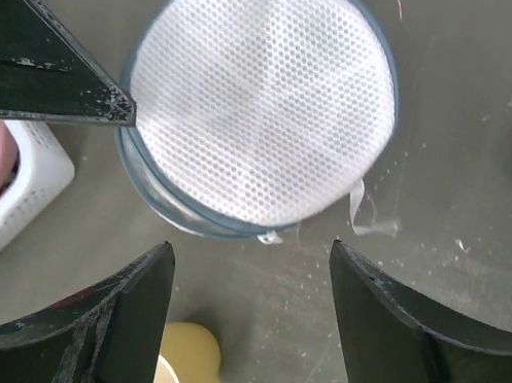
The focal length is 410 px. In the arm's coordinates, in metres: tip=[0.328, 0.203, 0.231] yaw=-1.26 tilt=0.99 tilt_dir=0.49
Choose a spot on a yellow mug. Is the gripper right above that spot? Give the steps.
Yellow mug: at (186, 381)
Going straight down, the gripper lands at: (317, 241)
Gap right in the image ≈ -0.086 m
Gap up in the image ≈ -0.101 m
Image right, in the arm's axes = (cos(yaw), sin(yaw)) = (cos(-1.26), sin(-1.26)) = (0.306, -0.952)
Image up, in the arm's axes = (-sin(yaw), cos(yaw)) = (0.952, 0.306)
Move = gap right * image right + gap up * image up = -0.086 * (0.306, -0.952) + (-0.101) * (0.952, 0.306) = (-0.122, 0.051) m
Target = tip + move = (0.328, 0.203) + (-0.122, 0.051) = (0.206, 0.254) m
Distance to move = sqrt((-0.122)^2 + 0.051^2) = 0.132 m
Lined up (within 0.02 m)? 0.132 >= 0.02, so no
